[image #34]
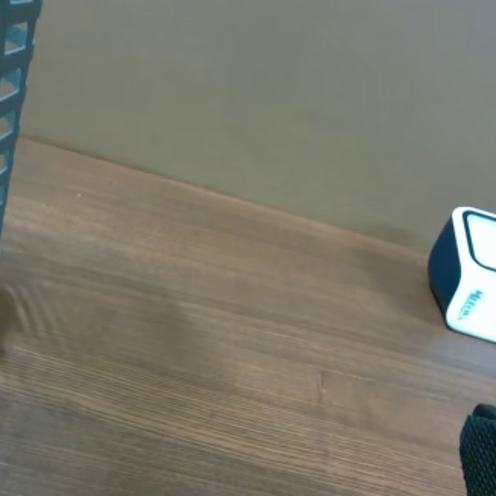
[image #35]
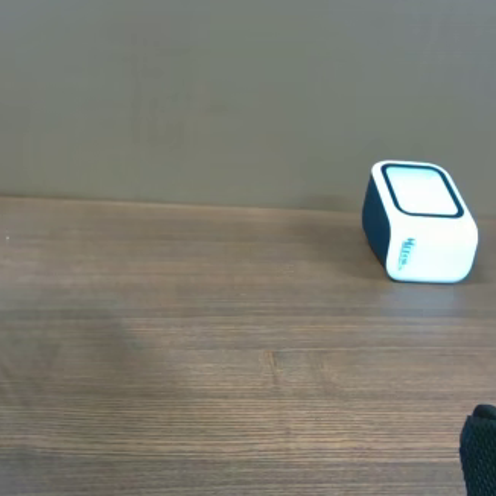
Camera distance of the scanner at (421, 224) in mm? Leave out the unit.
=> 472
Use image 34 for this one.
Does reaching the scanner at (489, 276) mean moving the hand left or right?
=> right
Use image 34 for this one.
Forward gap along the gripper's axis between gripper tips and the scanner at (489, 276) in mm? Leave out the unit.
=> 335
